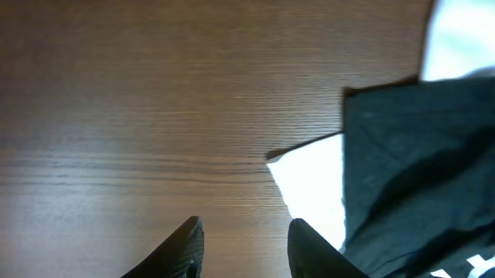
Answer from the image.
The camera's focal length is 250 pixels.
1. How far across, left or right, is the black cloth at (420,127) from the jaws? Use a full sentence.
Centering the tool tip on the black cloth at (420,127) calls for a sideways translation of 13.5 centimetres right.
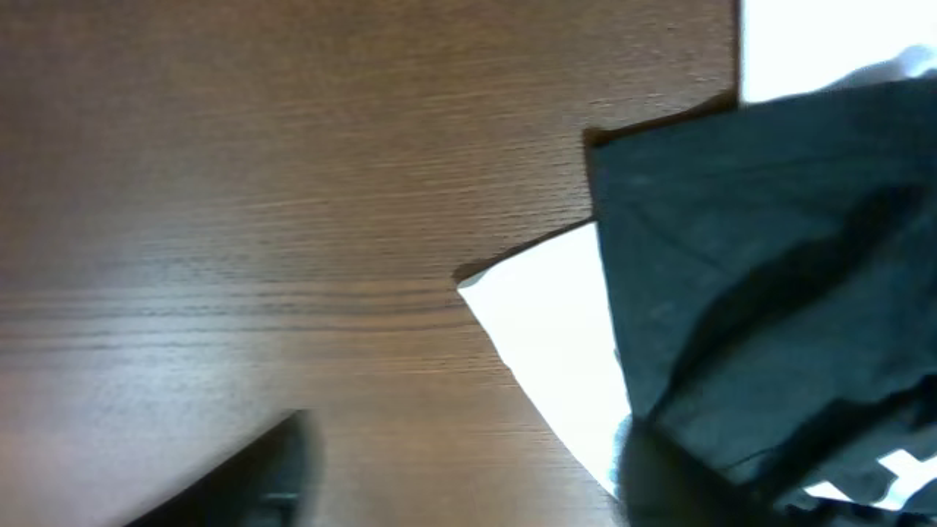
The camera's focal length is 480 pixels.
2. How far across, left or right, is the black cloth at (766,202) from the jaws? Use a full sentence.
Centering the tool tip on the black cloth at (766,202) calls for a sideways translation of 11.5 centimetres right.
